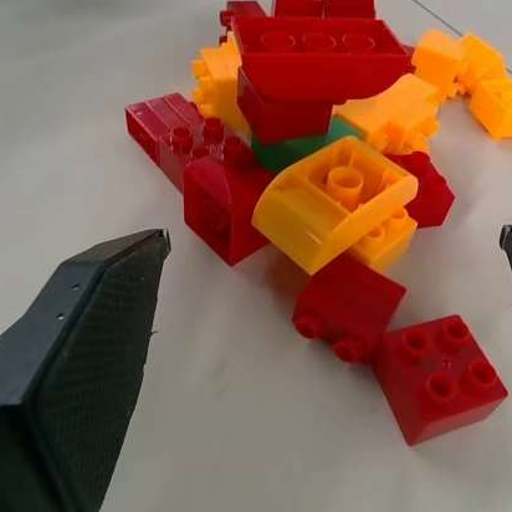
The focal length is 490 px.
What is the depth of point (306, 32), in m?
0.16
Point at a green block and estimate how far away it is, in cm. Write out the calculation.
Pixel: (300, 149)
Edges: (256, 156), (362, 132)
Size in pixels = sqrt((362 - 256)**2 + (156 - 132)**2) = 109 px
Real size ~ 4.2 cm
Distance from the camera = focal length * real size / size in pixels = 490 * 4.2 / 109 = 18.9 cm
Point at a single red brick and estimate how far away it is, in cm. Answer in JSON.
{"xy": [438, 377], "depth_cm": 14.2}
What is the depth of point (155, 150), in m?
0.21
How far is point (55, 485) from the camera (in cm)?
6.0
